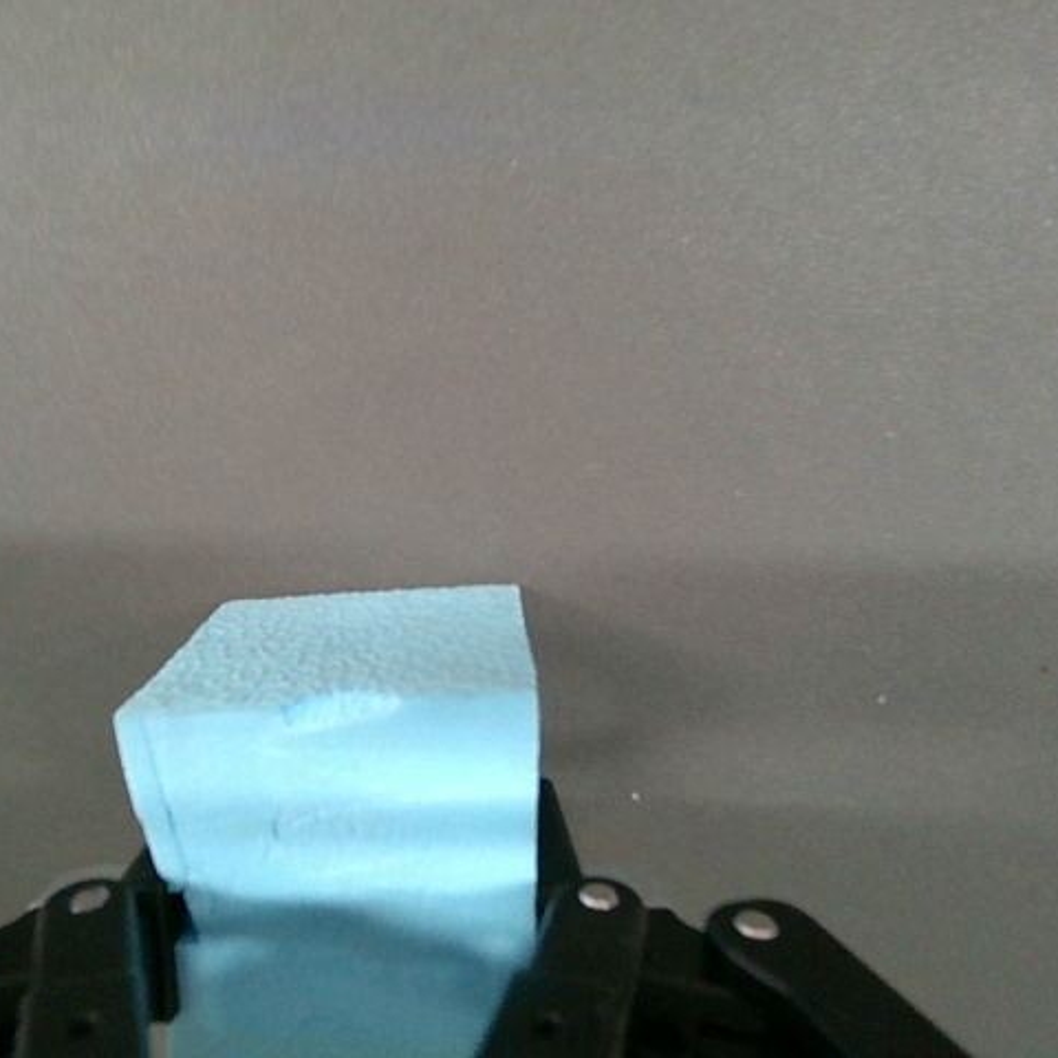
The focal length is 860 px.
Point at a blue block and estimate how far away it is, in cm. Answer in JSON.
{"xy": [331, 754], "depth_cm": 11.5}
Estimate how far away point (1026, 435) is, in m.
0.16
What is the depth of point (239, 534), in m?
0.17
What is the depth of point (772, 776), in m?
0.17
